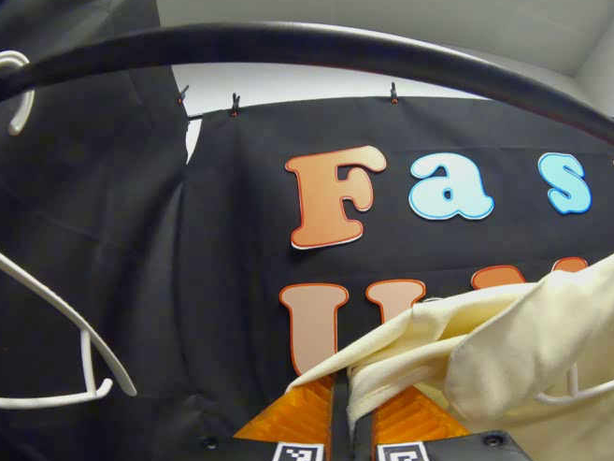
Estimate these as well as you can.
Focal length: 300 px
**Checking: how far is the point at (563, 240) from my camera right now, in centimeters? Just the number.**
56.9

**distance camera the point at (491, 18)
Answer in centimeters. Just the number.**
133.1

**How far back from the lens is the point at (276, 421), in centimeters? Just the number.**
8.7

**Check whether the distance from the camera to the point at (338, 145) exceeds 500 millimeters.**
Yes.

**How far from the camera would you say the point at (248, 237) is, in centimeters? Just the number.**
80.1

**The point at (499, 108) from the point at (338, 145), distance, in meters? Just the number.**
0.598

